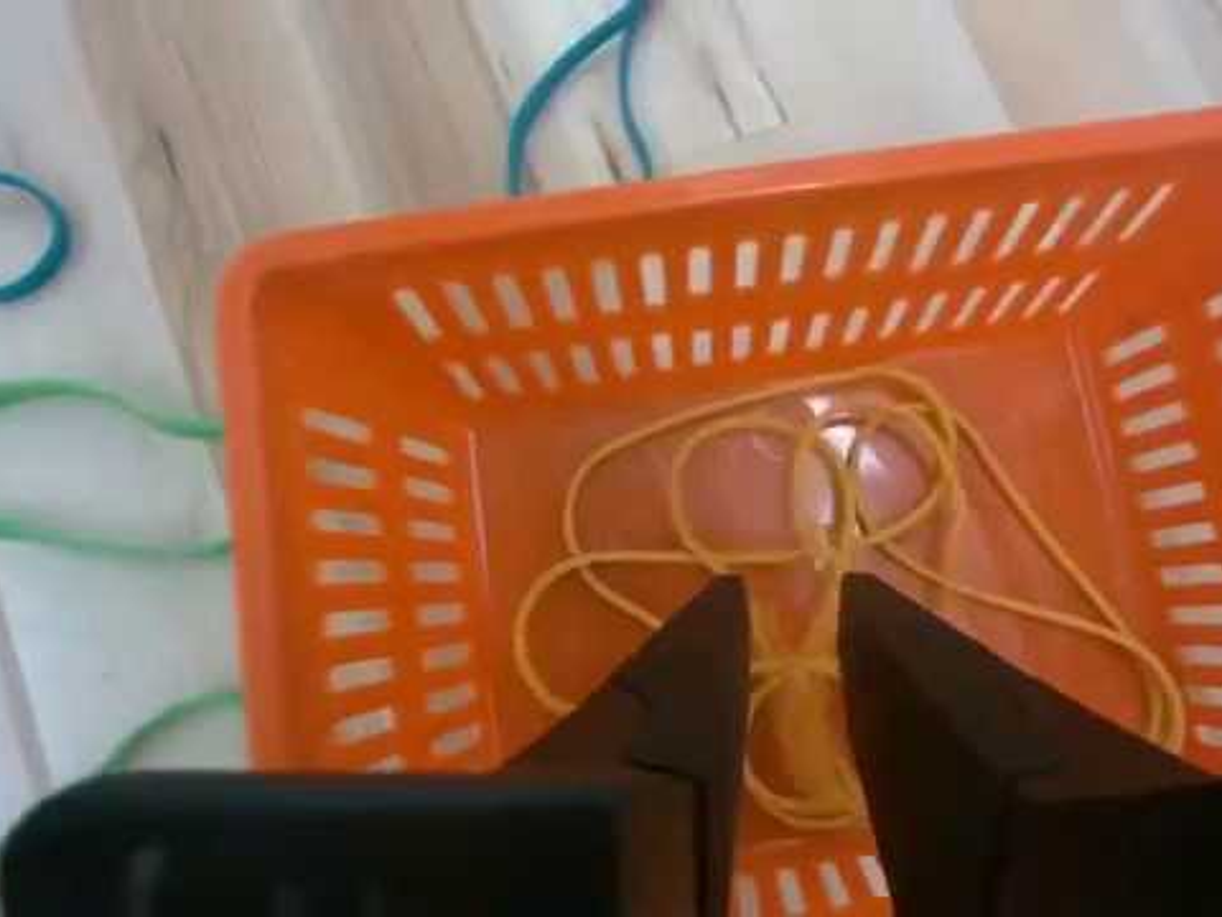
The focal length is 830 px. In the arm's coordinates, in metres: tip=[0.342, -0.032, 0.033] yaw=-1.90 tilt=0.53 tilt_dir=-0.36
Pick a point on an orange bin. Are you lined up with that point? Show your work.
Orange bin: at (360, 459)
Where the gripper would land: (769, 607)
Gap right in the image ≈ -0.063 m
Gap up in the image ≈ 0.021 m
Image right, in the arm's axes = (cos(yaw), sin(yaw)) = (cos(-1.90), sin(-1.90)) = (-0.323, -0.946)
Image up, in the arm's axes = (-sin(yaw), cos(yaw)) = (0.946, -0.323)
Move = gap right · image right + gap up · image up = -0.063 · (-0.323, -0.946) + 0.021 · (0.946, -0.323) = (0.040, 0.053) m
Target = tip + move = (0.342, -0.032) + (0.040, 0.053) = (0.382, 0.021) m
Distance to move = √(0.040² + 0.053²) = 0.066 m
Lined up (within 0.02 m)? 0.066 ≥ 0.02, so no
